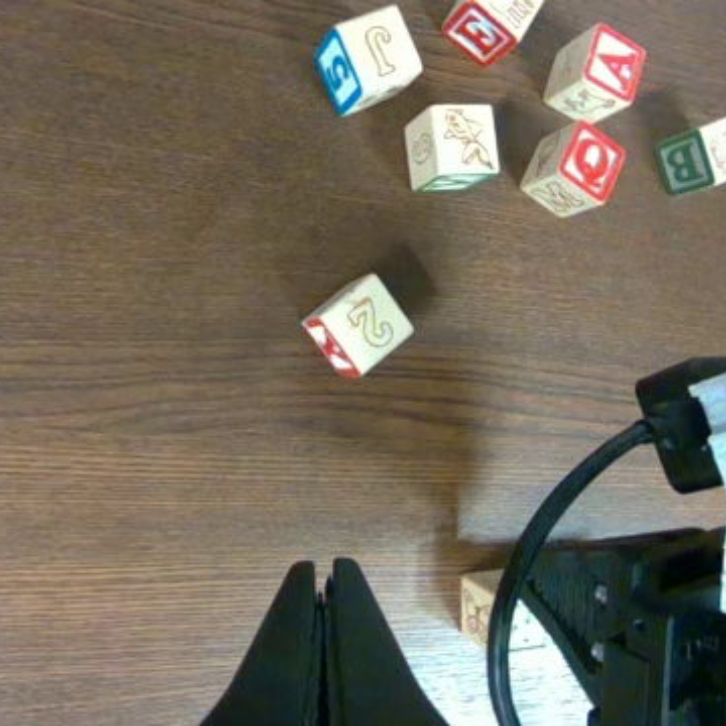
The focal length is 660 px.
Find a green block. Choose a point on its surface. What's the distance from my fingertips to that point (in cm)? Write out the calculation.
Where the fingertips would meet: pixel (324, 596), depth: about 9.5 cm
Green block: pixel (680, 152), depth: about 34.0 cm
Forward = object depth - fingertip depth = 34.0 - 9.5 = 24.5 cm
Right of the fingertips: about 18.4 cm
Down from the fingertips: about -14.5 cm
Straight-line distance = sqrt(forward^2 + right^2 + down^2) = sqrt(24.5^2 + 18.4^2 + (-14.5)^2) = 33.9 cm
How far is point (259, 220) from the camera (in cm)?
28.6
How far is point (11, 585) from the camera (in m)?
0.253
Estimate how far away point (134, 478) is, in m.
0.268
